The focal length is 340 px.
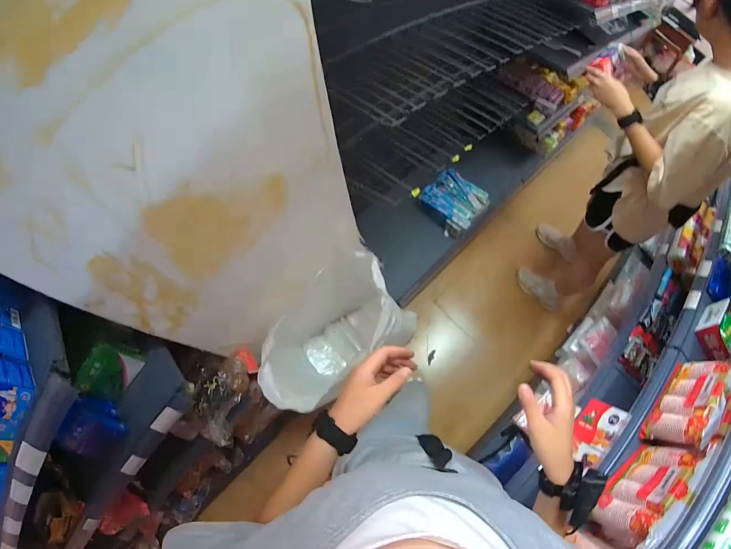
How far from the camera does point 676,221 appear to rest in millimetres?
691

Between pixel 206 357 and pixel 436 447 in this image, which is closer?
pixel 436 447

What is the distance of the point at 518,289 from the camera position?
57.38 inches

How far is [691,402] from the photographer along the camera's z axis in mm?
391

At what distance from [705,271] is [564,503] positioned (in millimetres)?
859

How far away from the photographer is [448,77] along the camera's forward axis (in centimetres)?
63.0

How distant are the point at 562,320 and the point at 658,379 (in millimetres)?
884

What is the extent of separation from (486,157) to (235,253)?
1.362m

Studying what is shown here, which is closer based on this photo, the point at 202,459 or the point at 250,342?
the point at 250,342

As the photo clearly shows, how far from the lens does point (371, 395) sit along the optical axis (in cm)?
38.4

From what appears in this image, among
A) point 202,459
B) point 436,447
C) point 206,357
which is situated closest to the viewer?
point 436,447

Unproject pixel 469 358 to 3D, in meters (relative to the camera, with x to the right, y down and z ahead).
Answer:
(0.434, 0.354, 1.367)

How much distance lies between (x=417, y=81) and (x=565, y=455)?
0.708 metres

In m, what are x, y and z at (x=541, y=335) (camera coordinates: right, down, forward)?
(0.762, 0.261, 1.341)

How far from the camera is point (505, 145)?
1582 millimetres

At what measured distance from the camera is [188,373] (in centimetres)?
89.4

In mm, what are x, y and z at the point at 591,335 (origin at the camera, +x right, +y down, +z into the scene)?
(891, 231, 1137)

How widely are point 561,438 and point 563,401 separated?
0.139ft

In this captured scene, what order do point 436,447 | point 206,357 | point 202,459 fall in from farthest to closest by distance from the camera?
1. point 202,459
2. point 206,357
3. point 436,447

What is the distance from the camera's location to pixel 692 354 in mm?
526

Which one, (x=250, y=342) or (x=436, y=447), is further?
(x=250, y=342)

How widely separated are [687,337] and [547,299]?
2.694ft

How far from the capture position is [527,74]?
1.341 meters
